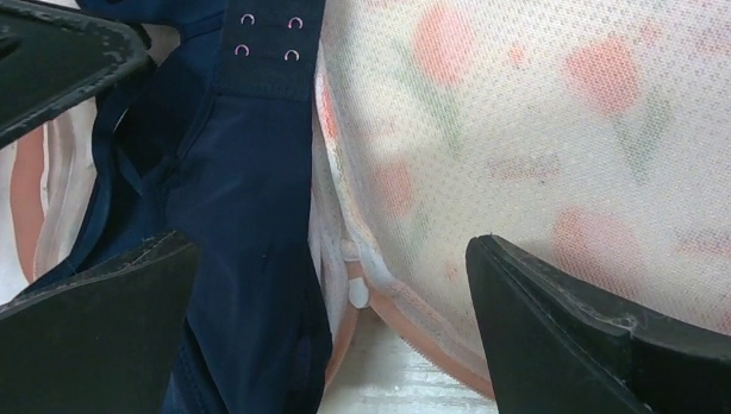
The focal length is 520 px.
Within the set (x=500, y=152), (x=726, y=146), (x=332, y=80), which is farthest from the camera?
(x=332, y=80)

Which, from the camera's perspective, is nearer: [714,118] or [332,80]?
[714,118]

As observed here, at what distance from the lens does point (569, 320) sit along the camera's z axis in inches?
3.50

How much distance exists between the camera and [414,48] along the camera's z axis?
182mm

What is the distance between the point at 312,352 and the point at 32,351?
106 mm

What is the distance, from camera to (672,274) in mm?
144

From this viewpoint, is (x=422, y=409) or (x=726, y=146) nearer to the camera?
(x=726, y=146)

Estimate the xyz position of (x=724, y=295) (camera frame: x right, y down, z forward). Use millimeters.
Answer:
(92, 23, 138)

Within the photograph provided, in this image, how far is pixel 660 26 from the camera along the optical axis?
5.69 inches

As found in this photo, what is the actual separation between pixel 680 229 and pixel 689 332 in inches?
2.90

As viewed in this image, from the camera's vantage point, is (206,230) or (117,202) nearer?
(206,230)

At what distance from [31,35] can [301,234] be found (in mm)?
110

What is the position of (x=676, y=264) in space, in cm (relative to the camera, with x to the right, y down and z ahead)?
(8.3, 1.5, 14.3)

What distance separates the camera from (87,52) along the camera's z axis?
174 mm

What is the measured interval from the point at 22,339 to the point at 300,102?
0.126 m

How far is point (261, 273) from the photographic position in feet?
0.543

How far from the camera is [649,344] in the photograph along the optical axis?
70 mm

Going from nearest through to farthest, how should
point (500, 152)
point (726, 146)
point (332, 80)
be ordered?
point (726, 146) → point (500, 152) → point (332, 80)

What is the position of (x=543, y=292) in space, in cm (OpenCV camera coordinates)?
(3.3, 1.6, 10.0)

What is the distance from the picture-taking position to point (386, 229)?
18.8 cm

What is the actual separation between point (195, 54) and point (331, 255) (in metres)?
0.097

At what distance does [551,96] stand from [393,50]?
0.195 feet

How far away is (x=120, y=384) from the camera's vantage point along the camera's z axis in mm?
101
